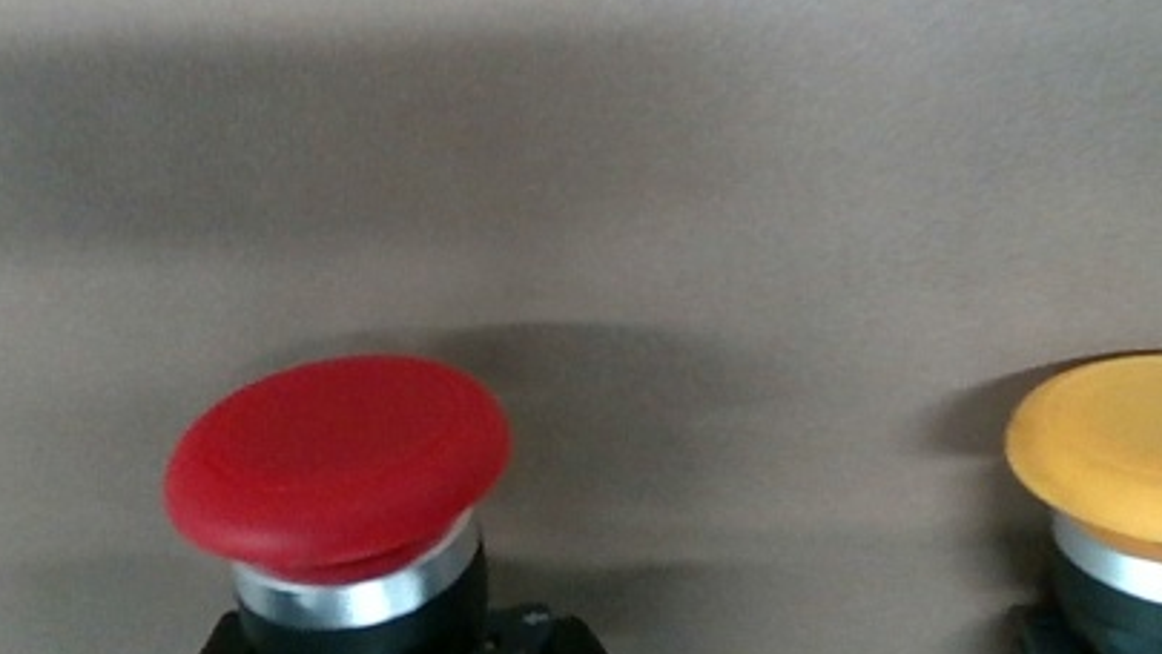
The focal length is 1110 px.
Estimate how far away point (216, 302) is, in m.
0.154
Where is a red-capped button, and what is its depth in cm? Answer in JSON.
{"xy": [337, 466], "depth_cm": 11.5}
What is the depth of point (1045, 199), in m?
0.141
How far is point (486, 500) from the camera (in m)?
0.159
